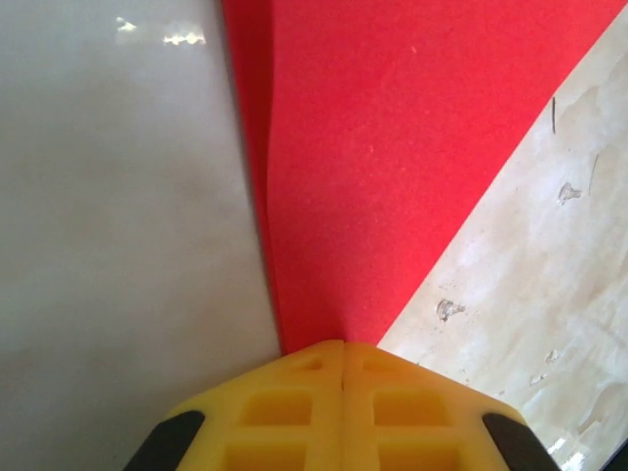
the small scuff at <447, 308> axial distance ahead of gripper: 2.1 centimeters
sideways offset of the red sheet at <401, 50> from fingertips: Right by 1.0 centimeters
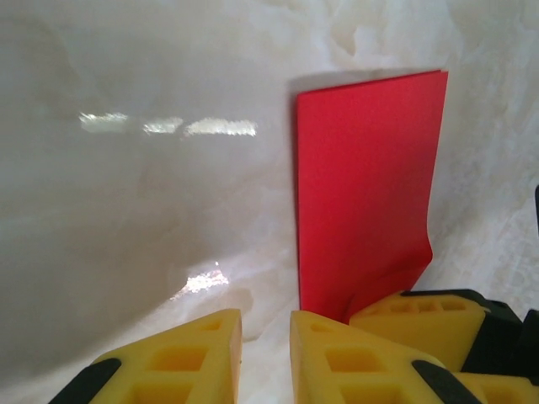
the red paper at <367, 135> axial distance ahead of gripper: 6.2 centimeters
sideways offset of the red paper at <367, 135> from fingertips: Right by 4.0 centimeters
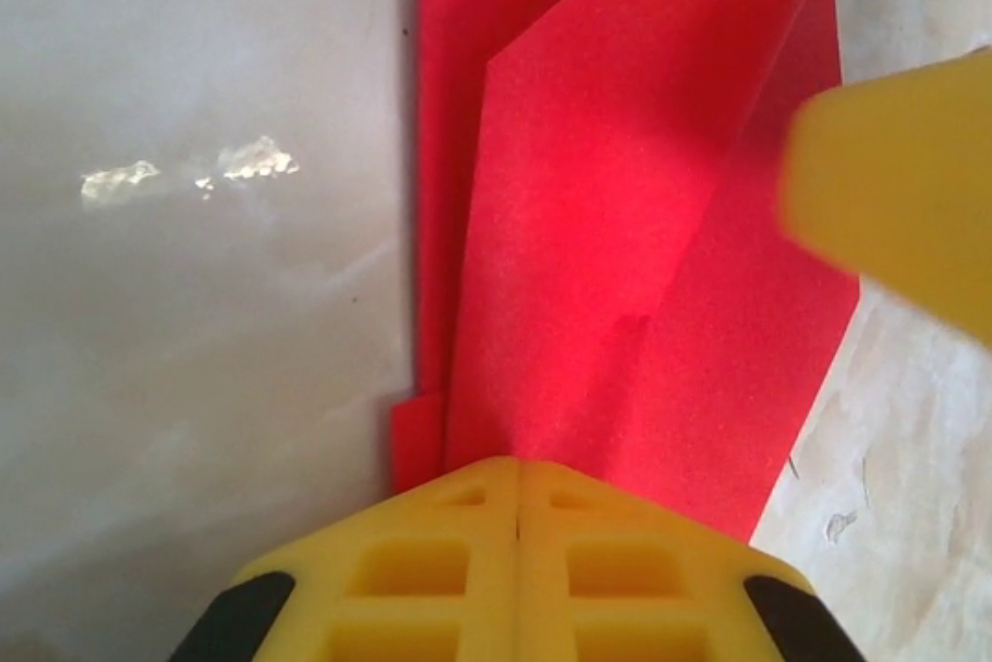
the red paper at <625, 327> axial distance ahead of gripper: 1.7 centimeters
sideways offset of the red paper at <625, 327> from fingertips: Right by 1.5 centimeters
